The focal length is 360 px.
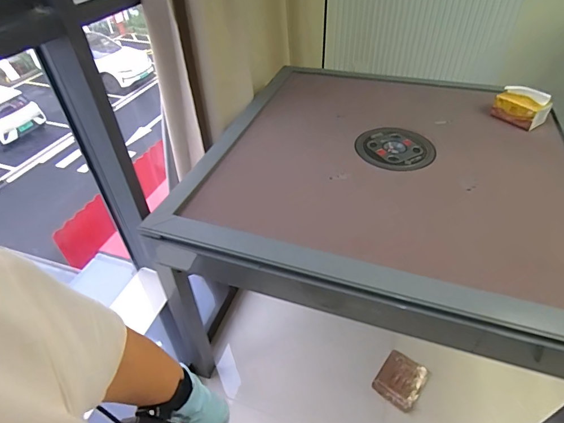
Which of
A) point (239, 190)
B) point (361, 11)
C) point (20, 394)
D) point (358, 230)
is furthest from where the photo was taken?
point (361, 11)

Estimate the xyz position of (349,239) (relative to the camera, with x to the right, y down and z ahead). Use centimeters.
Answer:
(16.3, 6.8, 88.1)

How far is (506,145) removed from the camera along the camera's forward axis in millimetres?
1080

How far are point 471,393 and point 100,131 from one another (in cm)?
165.6

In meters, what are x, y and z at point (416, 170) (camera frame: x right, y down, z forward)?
(0.376, -0.116, 1.014)

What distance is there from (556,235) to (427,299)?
1.168ft

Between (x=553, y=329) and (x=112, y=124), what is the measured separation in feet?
4.871

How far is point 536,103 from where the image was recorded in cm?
112.2

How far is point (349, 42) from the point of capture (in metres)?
2.377

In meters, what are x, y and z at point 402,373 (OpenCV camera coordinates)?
(0.444, 0.596, 1.358)

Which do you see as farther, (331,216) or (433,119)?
(433,119)

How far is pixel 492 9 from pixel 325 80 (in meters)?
1.552

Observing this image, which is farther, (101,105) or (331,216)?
(101,105)

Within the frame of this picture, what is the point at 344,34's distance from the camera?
234.2cm

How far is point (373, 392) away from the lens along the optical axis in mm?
1338

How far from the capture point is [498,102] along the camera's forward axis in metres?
1.186

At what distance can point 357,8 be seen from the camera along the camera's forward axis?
224.0 cm

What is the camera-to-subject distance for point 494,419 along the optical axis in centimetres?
115.4

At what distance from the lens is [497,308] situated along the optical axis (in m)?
0.671

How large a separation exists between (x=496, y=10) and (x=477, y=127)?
1609 mm

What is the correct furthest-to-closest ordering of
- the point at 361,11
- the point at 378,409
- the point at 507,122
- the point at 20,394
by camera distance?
the point at 361,11
the point at 378,409
the point at 507,122
the point at 20,394

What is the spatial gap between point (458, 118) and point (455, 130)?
8.0cm

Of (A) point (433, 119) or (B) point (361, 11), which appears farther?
(B) point (361, 11)
